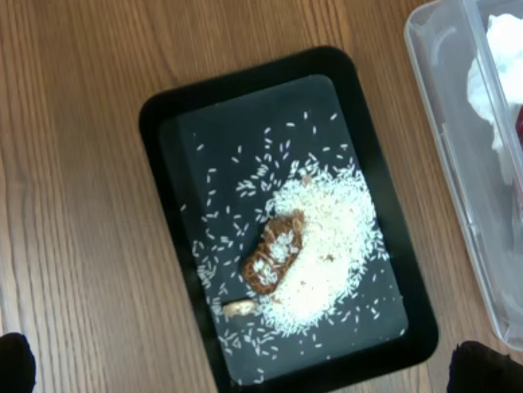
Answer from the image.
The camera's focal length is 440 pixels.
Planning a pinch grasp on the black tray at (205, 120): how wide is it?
7.8 in
